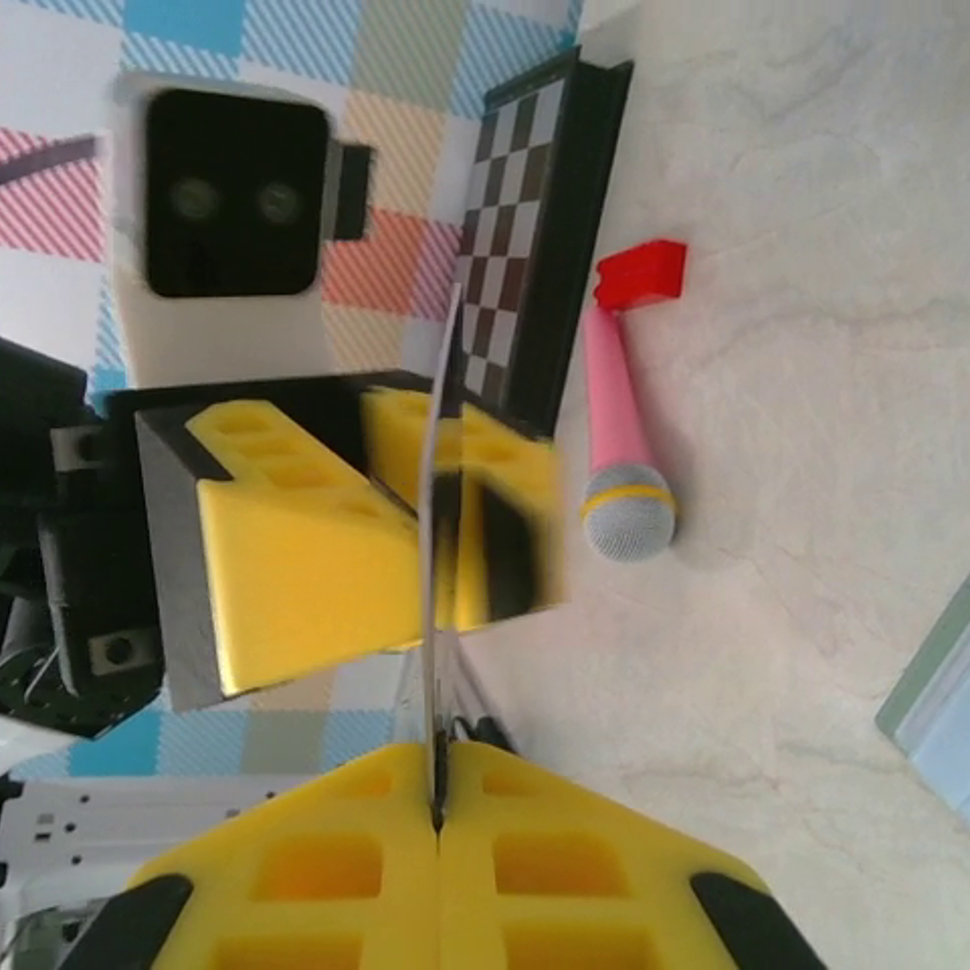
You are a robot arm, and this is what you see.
Q: Turn the image a quarter turn counterclockwise. Which of the pink toy microphone near (x=617, y=435) or the red block near (x=641, y=273) would then be further right?
A: the pink toy microphone
Q: If grasping right here misses the pink toy microphone near (x=617, y=435), should the retry be further to the left or right in the camera view?
A: right
Q: In a Cartesian frame with y pointing up over the image, would subtracting the y of the pink toy microphone near (x=617, y=435) from the y of the red block near (x=641, y=273) give a negative or positive number?
A: positive
Q: With col = 1 - int(2 * x / width), which index would the red block near (x=641, y=273) get, column 1 or column 0?
A: column 0
